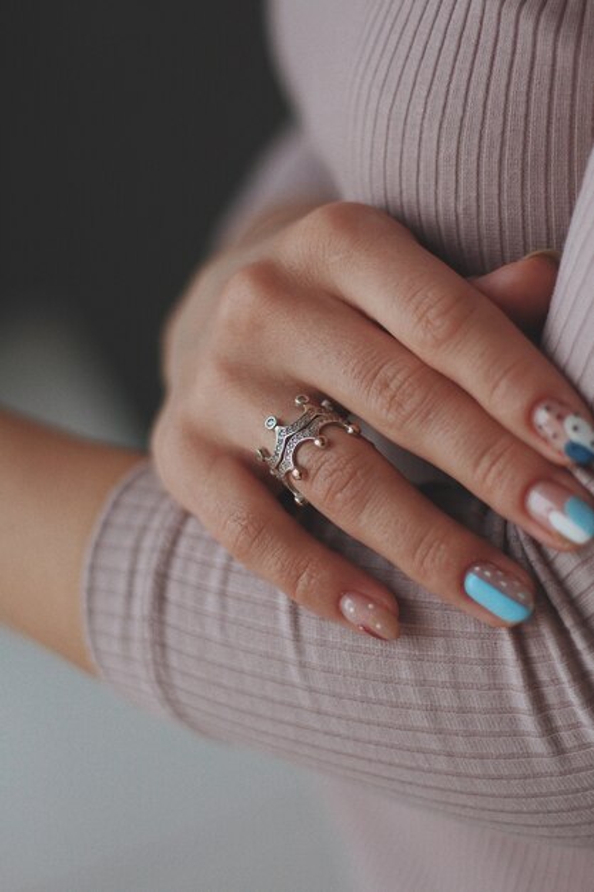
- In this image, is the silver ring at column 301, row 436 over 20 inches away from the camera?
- No.
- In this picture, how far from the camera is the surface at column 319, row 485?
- 12.1 inches.
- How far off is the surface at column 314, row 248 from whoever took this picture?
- 12.4 inches.
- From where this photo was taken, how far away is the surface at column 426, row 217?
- 12.9 inches.
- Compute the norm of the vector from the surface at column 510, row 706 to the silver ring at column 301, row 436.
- 2.7 inches.
